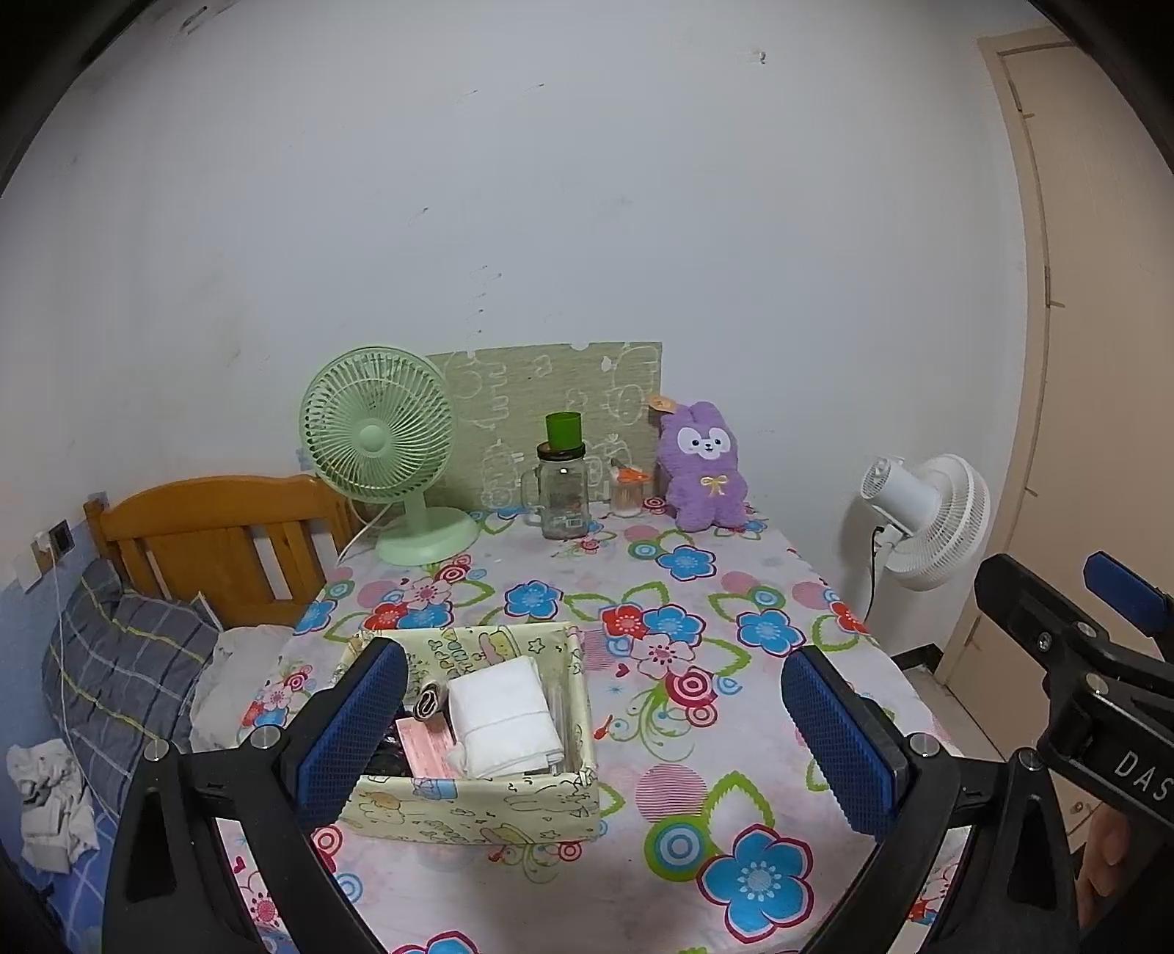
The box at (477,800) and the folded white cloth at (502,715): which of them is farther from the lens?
the folded white cloth

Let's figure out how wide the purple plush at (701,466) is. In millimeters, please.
119 mm

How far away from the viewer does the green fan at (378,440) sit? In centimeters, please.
51.1 cm

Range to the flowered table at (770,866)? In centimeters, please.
23.3 cm

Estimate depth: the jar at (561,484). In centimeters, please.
66.9 cm

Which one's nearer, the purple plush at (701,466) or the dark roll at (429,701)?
the dark roll

